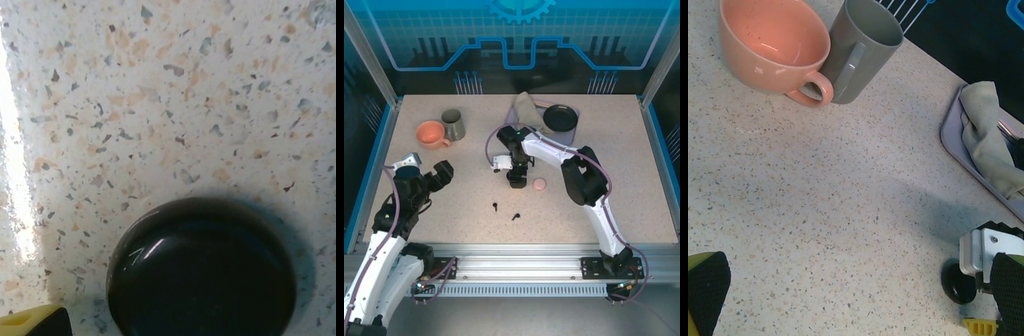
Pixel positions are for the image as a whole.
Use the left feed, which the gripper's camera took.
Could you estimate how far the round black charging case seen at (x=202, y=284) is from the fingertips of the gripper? Distance is 0.8 inches.
